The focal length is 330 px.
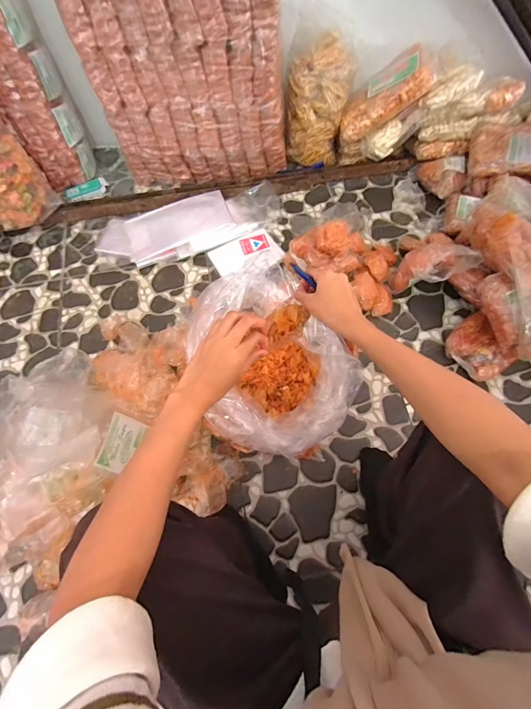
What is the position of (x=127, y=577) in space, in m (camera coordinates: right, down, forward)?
(-0.114, 0.185, 0.276)

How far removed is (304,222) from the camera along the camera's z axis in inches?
37.46

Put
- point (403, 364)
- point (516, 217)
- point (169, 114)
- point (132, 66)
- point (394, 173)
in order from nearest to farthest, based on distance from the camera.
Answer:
point (403, 364), point (516, 217), point (132, 66), point (169, 114), point (394, 173)

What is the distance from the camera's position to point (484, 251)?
0.73 m

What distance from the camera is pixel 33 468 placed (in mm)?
476

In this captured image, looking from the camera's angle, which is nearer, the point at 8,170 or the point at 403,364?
the point at 403,364

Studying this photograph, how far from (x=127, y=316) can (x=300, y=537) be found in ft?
2.15

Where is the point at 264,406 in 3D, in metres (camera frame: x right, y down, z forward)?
(-0.001, 0.107, 0.690)

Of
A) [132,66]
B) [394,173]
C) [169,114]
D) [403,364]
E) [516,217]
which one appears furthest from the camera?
[394,173]

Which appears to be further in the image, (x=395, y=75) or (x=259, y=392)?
(x=395, y=75)

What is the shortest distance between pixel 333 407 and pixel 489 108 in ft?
2.81

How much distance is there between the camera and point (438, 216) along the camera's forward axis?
94.6 centimetres

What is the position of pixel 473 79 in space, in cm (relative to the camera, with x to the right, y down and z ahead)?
(47.7, -62.9, 76.5)

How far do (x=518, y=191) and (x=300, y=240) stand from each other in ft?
1.54

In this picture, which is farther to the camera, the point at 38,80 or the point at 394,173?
the point at 394,173

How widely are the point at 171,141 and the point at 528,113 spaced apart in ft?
3.26

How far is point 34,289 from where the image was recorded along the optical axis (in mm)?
882

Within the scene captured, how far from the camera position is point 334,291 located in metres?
0.42

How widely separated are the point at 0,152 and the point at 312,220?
766 mm

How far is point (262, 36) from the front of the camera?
717 millimetres

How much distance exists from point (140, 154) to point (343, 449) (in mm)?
934

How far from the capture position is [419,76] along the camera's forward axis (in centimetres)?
78.7

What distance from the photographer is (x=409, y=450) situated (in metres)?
0.41
